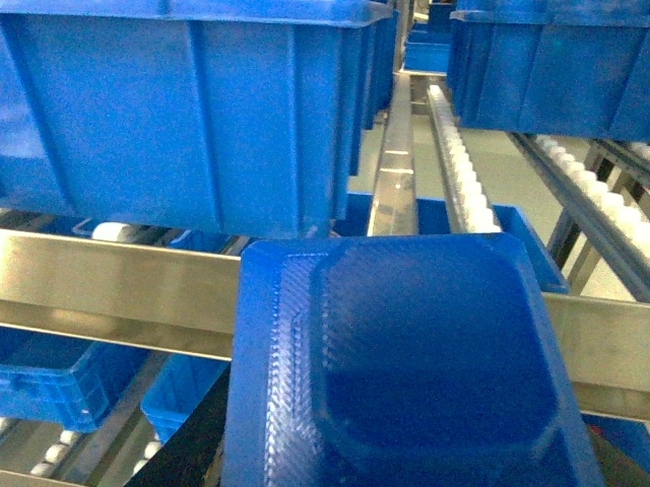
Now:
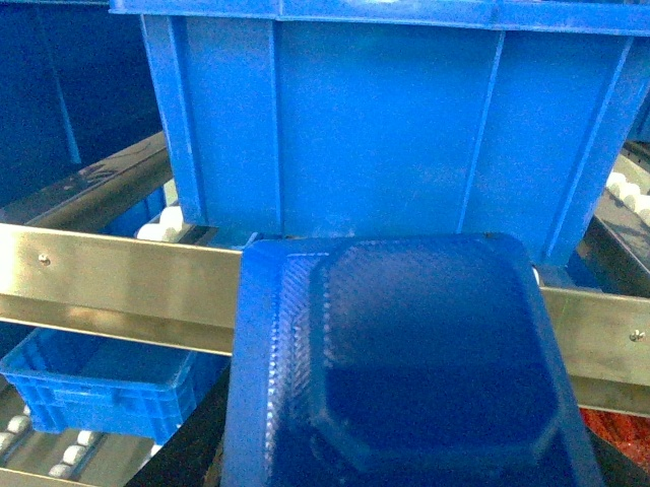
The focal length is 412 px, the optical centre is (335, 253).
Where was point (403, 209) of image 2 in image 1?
[165, 190]
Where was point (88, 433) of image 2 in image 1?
[2, 420]
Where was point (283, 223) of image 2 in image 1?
[76, 205]
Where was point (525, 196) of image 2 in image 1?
[265, 176]
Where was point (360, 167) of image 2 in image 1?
[117, 151]
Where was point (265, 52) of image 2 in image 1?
out of view
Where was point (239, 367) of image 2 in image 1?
on the gripper
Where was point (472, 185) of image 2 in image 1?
[216, 166]
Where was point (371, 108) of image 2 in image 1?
[107, 94]
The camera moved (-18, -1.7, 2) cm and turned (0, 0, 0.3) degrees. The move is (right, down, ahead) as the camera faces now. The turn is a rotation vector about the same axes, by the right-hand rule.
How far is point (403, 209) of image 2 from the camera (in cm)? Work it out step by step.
In image 1: (165, 190)
Lens distortion: small
Without the rotation = (165, 190) rotated by (0, 0, -0.3) degrees = (165, 191)
Disparity in x = 165 − 403 = -238 px
Pixels from centre = 165 − 335 = -170 px
Depth = (focal length × move right − pixels from centre × move ahead) ÷ disparity = (412 × (-18) − (-170) × 2) ÷ (-238) = (-7416 − (-340)) ÷ (-238) = -7076 ÷ (-238) = 29.7 cm
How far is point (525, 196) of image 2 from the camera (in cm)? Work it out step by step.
In image 1: (265, 176)
Lens distortion: small
Without the rotation = (265, 176) rotated by (0, 0, -0.3) degrees = (265, 176)
Disparity in x = 265 − 525 = -260 px
Pixels from centre = 265 − 335 = -70 px
Depth = (focal length × move right − pixels from centre × move ahead) ÷ disparity = (412 × (-18) − (-70) × 2) ÷ (-260) = (-7416 − (-140)) ÷ (-260) = -7276 ÷ (-260) = 28.0 cm
